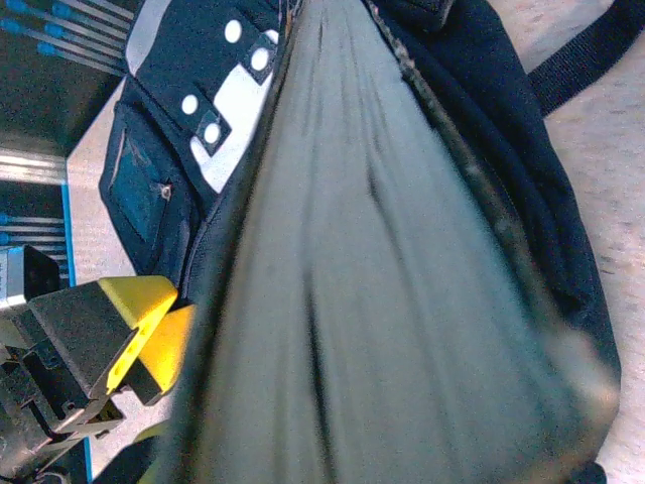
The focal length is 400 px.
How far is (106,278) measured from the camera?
0.21m

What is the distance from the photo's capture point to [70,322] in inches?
7.84

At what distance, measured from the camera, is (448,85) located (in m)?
0.20

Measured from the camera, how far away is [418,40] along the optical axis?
0.21 metres

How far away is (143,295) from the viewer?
21.8cm

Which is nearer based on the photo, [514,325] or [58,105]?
[514,325]

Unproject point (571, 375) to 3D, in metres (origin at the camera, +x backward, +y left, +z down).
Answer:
(-0.171, -0.109, 0.057)

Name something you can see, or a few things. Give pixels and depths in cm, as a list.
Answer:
- bag (161, 171): 33.0 cm

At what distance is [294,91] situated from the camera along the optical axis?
21.7 cm

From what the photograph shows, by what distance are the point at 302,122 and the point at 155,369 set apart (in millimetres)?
201

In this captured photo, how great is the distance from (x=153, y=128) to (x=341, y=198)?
214 mm

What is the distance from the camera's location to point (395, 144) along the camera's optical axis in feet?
0.66

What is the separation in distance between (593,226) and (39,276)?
1.053ft

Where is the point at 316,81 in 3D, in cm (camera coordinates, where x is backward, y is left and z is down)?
(-21.6, 0.4, -9.0)

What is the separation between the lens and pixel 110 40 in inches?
19.91

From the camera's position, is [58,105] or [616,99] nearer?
[616,99]

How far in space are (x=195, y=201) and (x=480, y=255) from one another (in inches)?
8.63

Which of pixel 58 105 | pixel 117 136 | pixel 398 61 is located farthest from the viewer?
pixel 58 105
